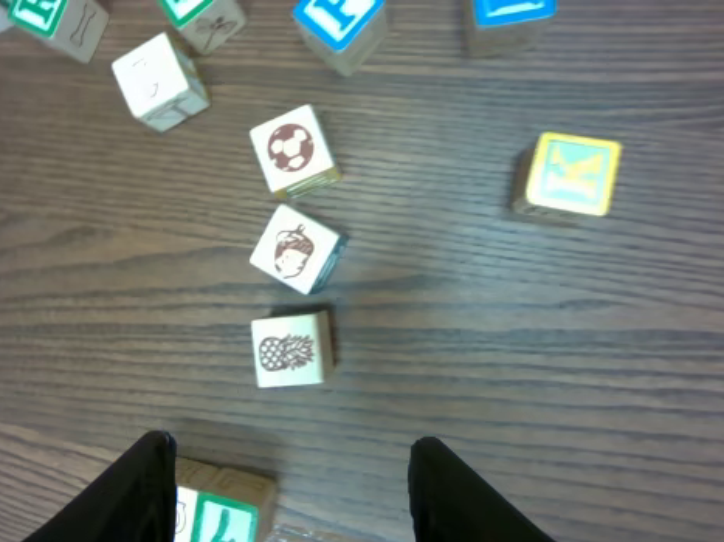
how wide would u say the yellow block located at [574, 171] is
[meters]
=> 0.031
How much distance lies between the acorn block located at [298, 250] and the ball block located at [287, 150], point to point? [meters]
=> 0.044
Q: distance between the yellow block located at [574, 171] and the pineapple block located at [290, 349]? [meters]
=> 0.136
